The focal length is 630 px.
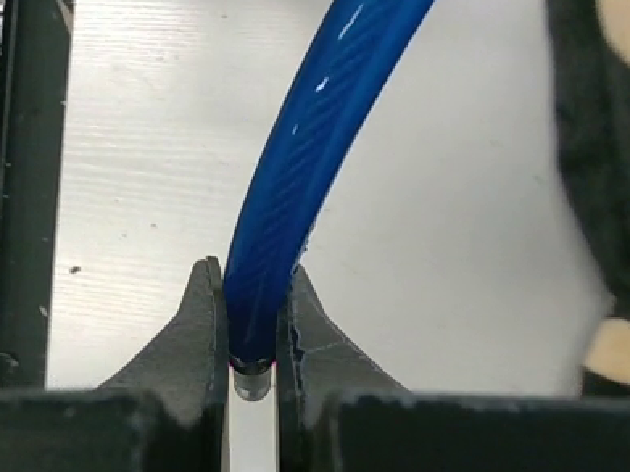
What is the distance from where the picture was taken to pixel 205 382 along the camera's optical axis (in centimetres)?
7.9

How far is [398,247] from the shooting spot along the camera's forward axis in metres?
0.409

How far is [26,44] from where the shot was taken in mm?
391

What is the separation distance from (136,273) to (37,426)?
37.8cm

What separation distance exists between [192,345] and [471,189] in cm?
34.1

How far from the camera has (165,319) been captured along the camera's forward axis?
1.315ft

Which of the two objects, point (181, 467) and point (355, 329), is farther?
point (355, 329)

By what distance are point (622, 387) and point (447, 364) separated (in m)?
0.101

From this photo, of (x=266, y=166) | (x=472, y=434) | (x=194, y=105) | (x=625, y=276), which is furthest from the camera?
(x=194, y=105)

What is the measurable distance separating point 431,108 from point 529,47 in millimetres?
75

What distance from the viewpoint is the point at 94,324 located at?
397mm

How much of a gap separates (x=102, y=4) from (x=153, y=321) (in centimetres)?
20.7

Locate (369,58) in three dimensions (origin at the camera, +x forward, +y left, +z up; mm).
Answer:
(80, -7, 23)

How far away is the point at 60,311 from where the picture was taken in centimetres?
39.5

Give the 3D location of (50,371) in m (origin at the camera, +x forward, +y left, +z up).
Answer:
(0.397, 0.171, -0.087)

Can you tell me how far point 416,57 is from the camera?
404 mm

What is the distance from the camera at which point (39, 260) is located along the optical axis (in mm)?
399

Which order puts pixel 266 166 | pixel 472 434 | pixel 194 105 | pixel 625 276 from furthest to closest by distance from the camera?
pixel 194 105 → pixel 625 276 → pixel 266 166 → pixel 472 434

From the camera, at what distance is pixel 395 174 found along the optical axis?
0.406 m

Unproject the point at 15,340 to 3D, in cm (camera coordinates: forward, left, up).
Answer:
(40.1, 19.7, -6.9)

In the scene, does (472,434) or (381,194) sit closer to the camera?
(472,434)

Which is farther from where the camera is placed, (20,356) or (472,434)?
(20,356)

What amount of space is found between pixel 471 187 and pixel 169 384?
0.355 meters
